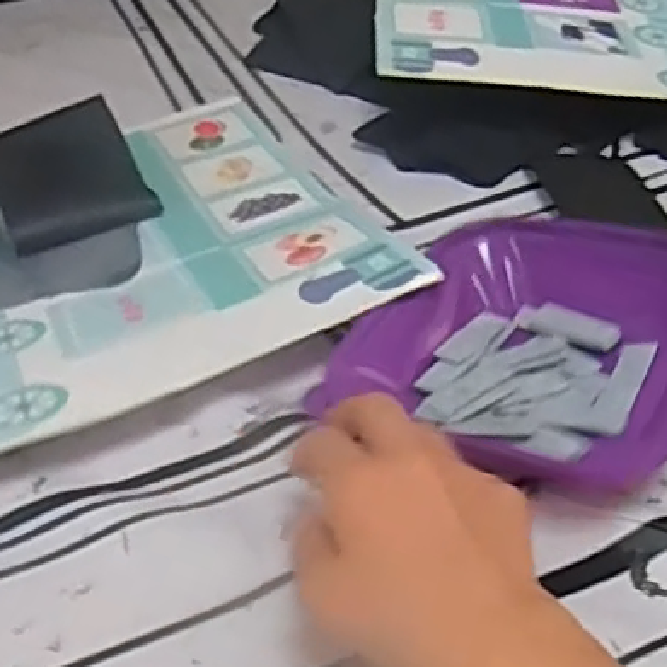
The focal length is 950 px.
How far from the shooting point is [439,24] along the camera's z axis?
72.3 centimetres

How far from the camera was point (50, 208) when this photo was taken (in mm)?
685

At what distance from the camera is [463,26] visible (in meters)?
0.72

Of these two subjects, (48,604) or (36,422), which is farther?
(36,422)

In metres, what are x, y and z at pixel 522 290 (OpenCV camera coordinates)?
(0.109, -0.024, 0.540)

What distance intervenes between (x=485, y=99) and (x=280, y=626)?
441 millimetres

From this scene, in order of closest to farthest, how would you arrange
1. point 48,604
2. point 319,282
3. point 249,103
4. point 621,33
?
point 48,604
point 319,282
point 621,33
point 249,103

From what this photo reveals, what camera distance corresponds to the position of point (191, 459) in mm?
499

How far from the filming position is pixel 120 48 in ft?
3.21

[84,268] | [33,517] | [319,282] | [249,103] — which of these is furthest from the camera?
[249,103]

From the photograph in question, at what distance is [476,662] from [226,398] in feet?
0.83

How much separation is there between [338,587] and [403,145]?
0.43 m

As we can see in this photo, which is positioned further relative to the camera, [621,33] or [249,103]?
[249,103]

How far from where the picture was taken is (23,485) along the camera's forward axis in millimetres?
498

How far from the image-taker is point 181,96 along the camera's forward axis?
0.87 meters

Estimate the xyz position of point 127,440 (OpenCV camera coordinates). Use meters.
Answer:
(-0.105, 0.057, 0.511)

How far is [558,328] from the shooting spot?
511 mm

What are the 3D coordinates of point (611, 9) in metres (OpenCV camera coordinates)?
(0.227, -0.264, 0.771)

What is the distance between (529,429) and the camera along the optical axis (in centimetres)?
45.4

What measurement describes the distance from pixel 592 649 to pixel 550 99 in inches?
18.91

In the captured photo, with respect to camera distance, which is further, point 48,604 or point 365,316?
point 365,316

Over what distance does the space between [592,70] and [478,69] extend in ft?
0.28

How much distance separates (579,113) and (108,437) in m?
0.41
